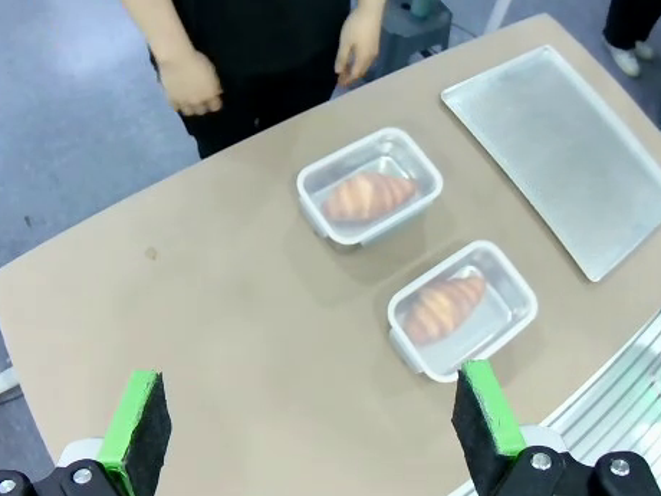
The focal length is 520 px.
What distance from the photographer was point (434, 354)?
690mm

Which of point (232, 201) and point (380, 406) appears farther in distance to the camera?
point (232, 201)

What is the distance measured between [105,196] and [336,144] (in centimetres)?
120.5

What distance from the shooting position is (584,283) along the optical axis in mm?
752

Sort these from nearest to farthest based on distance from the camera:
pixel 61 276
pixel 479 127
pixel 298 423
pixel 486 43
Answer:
1. pixel 298 423
2. pixel 61 276
3. pixel 479 127
4. pixel 486 43

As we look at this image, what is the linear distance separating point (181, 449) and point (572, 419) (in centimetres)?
63.1

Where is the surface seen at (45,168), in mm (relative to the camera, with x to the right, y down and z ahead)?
(-1063, -291, 1731)

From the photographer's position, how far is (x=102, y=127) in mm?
1820

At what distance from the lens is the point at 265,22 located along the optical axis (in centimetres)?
71.5

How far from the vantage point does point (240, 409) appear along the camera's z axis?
2.111 ft

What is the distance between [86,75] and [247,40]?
60.08 inches

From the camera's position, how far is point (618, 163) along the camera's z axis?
2.787ft

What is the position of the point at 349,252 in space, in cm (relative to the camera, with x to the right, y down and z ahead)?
(2.8, 0.6, 74.1)

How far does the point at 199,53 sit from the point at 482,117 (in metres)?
0.48

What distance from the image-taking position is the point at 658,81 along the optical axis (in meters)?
2.19

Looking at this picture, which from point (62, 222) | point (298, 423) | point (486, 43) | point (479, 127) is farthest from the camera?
point (62, 222)

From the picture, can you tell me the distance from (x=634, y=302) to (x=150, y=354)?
740mm

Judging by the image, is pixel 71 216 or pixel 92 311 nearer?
pixel 92 311

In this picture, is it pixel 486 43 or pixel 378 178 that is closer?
pixel 378 178

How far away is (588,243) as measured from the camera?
0.78m

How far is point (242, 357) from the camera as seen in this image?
2.198 feet

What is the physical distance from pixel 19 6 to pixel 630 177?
8.676 ft

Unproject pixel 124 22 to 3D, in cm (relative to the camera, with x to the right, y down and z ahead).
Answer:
(-91.6, -100.6, 205.2)
